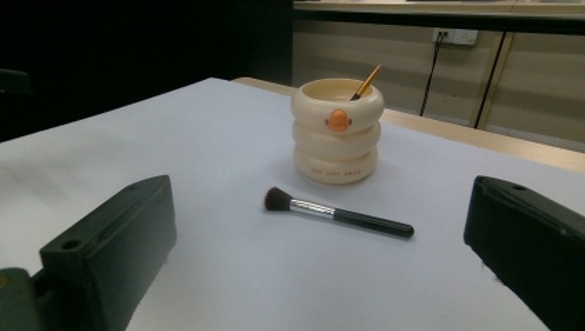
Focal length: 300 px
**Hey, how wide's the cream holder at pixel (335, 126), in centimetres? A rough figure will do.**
About 10 centimetres.

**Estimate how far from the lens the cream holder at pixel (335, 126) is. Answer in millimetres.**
Its depth is about 295 millimetres.

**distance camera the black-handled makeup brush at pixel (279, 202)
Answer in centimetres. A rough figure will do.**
Close to 31 centimetres.

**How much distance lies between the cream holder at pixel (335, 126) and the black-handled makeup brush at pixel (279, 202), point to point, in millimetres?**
About 96 millimetres.

